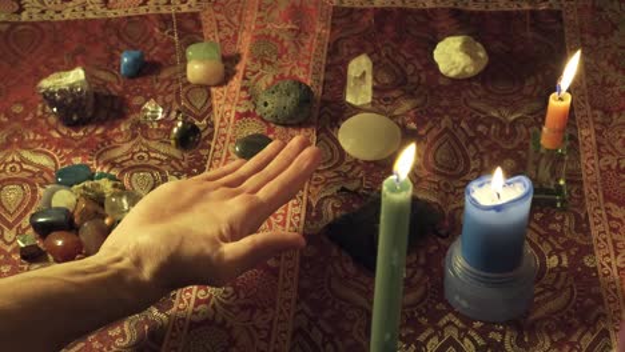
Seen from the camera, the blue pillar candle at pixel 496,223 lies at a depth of 0.919m.
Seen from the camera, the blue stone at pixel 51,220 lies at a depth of 1.032m.
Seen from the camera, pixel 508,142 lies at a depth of 1.128m.
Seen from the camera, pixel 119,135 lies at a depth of 1.160m.
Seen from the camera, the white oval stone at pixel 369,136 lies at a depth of 1.112m.
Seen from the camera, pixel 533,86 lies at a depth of 1.190m.
